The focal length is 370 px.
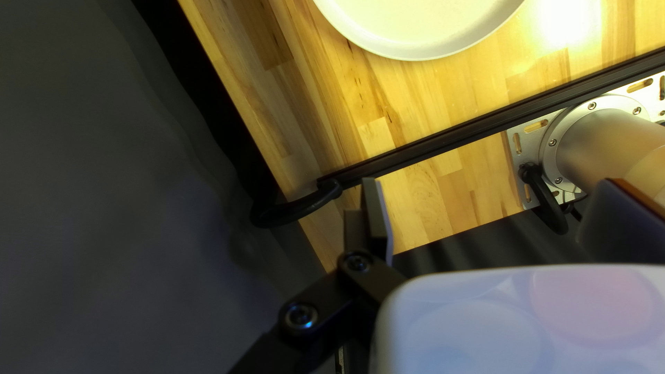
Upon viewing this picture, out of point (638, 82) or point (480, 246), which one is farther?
point (480, 246)

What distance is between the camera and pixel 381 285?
0.10 m

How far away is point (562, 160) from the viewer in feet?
1.43

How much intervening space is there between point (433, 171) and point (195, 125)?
30.4 cm

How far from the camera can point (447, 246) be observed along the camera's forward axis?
522 millimetres

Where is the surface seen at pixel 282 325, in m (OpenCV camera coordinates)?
(-0.012, 0.032, 0.092)

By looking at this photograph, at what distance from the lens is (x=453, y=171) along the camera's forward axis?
46.9cm

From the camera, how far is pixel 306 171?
0.46m

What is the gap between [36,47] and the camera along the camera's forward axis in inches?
12.89

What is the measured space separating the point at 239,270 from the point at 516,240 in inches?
14.92

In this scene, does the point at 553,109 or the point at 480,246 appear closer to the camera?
the point at 553,109

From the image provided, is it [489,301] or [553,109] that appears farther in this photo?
[553,109]

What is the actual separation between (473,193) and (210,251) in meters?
0.34

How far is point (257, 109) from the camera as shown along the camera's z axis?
0.42 metres

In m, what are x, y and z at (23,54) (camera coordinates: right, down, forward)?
(-0.262, -0.120, 0.315)

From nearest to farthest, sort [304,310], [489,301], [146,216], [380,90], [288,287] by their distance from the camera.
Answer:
[489,301]
[304,310]
[146,216]
[380,90]
[288,287]

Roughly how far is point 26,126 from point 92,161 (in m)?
0.06

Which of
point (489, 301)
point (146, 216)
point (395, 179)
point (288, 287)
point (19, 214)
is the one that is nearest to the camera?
point (489, 301)

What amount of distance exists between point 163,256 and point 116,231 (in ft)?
0.17

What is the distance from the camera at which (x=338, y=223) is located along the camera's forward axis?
0.50m

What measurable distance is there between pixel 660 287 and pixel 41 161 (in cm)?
37.7

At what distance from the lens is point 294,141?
1.458ft

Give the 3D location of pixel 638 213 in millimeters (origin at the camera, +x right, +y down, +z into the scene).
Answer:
(101, 6, 122)
